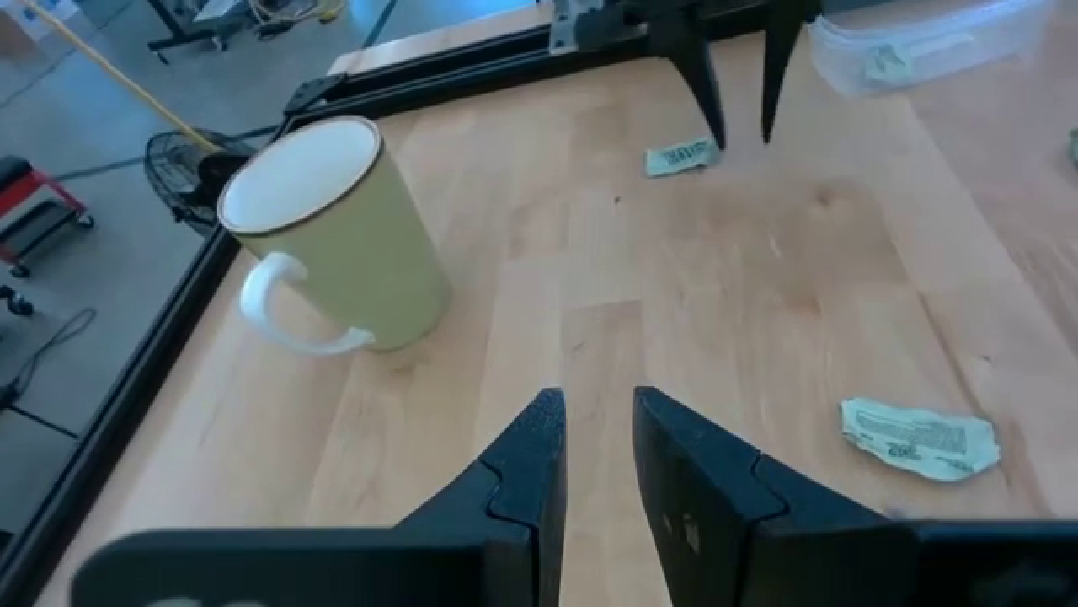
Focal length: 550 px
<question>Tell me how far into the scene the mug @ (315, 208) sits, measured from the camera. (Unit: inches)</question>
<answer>10in</answer>
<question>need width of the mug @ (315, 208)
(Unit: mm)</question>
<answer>98mm</answer>
